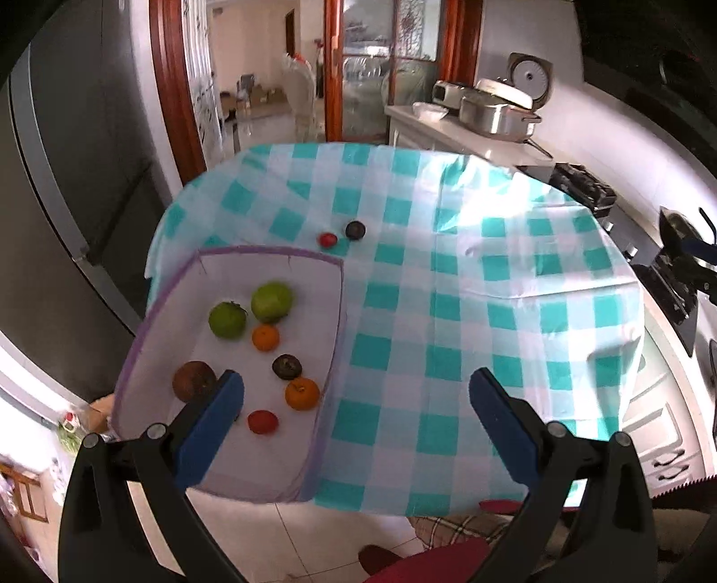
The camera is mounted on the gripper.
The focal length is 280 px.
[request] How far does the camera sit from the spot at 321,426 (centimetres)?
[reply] About 24.1 cm.
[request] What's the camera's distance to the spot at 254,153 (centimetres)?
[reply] About 53.5 cm.
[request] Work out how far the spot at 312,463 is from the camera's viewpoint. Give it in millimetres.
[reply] About 217 mm.
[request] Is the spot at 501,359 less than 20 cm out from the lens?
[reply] No.
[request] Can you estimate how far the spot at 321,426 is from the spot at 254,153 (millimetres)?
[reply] About 569 mm.
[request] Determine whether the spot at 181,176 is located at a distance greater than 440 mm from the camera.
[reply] Yes.
